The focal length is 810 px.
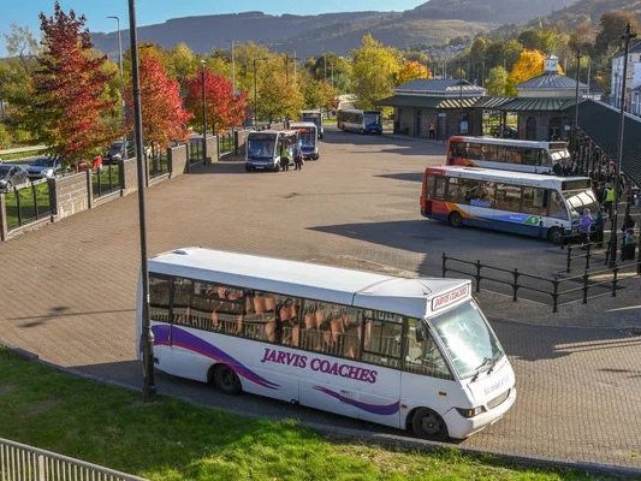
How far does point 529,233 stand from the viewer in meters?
29.3

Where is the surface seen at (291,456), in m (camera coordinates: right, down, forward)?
(-0.38, 2.85, 10.63)

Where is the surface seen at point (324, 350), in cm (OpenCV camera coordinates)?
(6, 174, 1272)

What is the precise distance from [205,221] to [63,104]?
856 cm

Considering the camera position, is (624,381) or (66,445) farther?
(624,381)

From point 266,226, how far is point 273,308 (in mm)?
17204

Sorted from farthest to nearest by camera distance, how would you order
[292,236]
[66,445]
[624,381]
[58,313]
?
1. [292,236]
2. [58,313]
3. [624,381]
4. [66,445]

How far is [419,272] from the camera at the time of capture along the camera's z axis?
76.9 feet

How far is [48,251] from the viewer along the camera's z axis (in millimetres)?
25423

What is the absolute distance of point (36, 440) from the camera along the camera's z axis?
37.1 feet

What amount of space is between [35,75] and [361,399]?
100ft

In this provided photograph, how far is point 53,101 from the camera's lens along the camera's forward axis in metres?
34.0

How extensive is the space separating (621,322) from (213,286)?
9927 millimetres

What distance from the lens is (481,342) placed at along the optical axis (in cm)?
1245

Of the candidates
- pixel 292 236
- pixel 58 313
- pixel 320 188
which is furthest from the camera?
pixel 320 188

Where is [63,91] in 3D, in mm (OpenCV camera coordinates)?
(-10864, -6271, 34141)

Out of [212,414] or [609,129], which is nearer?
[212,414]

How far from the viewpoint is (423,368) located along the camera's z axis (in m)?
11.9

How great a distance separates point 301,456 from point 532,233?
67.2ft

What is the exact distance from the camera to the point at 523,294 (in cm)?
2125

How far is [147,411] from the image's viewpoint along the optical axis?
40.7 feet

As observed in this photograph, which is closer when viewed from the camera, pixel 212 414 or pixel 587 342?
pixel 212 414

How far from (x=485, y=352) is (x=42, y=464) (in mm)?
6690
